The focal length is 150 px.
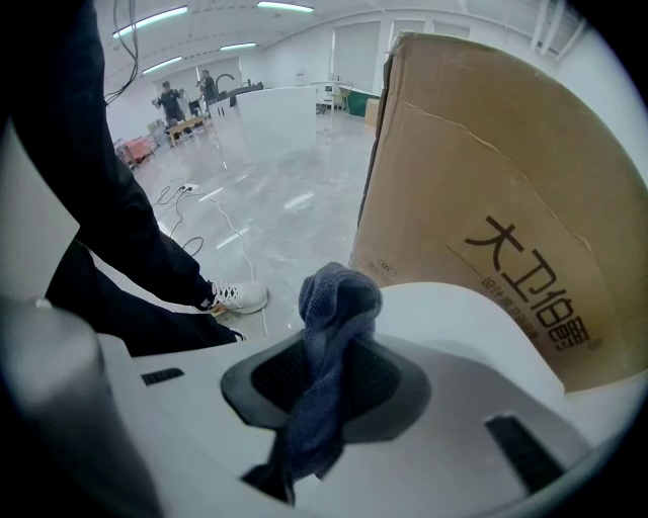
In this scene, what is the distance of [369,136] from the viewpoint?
1.638m

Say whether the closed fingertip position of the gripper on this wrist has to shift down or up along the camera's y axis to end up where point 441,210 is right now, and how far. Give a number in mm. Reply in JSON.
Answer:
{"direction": "up", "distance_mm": 133}

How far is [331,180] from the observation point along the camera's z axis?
97.3 cm

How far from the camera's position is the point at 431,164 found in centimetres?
19.6

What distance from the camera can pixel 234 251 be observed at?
64.6cm

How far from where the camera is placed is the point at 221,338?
301mm

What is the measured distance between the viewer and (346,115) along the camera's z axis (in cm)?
237.4

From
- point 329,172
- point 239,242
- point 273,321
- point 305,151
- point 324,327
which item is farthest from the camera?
point 305,151

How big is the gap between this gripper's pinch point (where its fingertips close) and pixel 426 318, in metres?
0.107

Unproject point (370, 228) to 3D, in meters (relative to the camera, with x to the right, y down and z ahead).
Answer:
(0.112, -0.076, 0.399)

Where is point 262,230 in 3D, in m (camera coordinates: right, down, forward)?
(-0.323, -0.130, 0.717)

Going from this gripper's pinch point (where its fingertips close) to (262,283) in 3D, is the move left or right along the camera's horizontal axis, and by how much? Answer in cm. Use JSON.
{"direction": "left", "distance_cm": 23.5}

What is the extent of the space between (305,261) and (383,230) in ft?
1.194

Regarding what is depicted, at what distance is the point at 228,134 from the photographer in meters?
1.153

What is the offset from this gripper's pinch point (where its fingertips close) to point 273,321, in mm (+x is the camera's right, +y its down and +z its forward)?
(-184, 176, 392)

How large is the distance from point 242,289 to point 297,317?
21.4 centimetres

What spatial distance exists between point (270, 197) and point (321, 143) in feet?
3.356

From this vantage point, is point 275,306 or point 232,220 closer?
point 275,306

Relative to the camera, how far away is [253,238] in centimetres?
68.9

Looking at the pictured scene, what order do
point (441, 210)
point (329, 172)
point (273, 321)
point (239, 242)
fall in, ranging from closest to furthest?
1. point (441, 210)
2. point (273, 321)
3. point (239, 242)
4. point (329, 172)

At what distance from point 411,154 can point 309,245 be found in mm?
531

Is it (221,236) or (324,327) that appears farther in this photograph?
(221,236)

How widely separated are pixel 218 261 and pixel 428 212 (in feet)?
2.582

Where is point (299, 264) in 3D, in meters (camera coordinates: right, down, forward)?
(-0.119, 0.034, 0.623)

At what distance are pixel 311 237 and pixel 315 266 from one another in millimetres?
156

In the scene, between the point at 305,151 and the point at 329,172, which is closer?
the point at 329,172

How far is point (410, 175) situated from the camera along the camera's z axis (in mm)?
236
